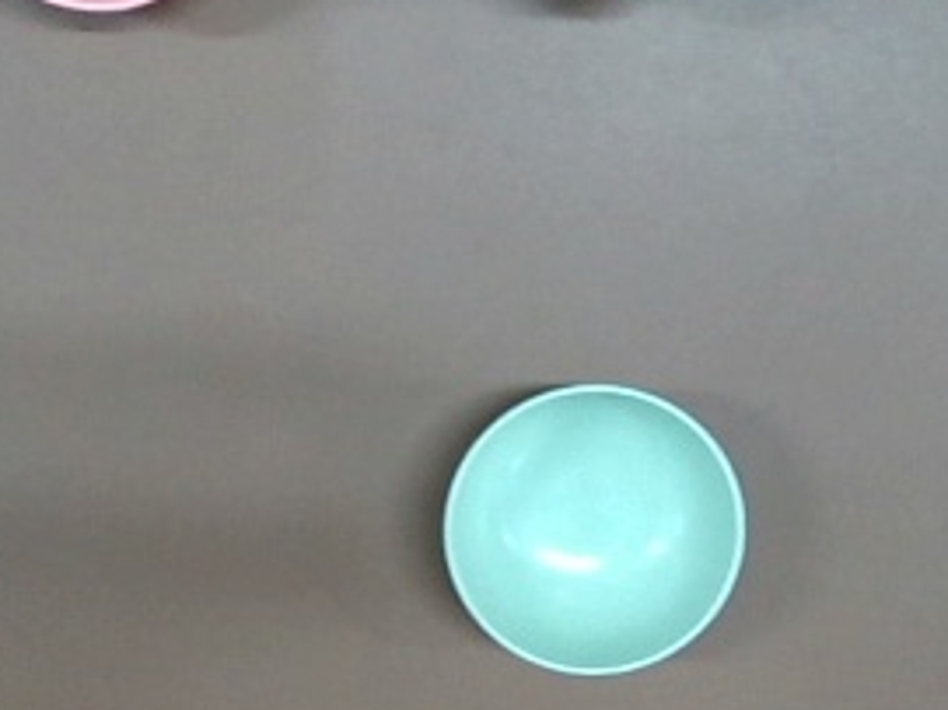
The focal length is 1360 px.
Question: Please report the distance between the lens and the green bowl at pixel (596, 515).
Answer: approx. 65.4 cm

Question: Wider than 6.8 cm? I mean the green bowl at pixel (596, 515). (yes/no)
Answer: yes

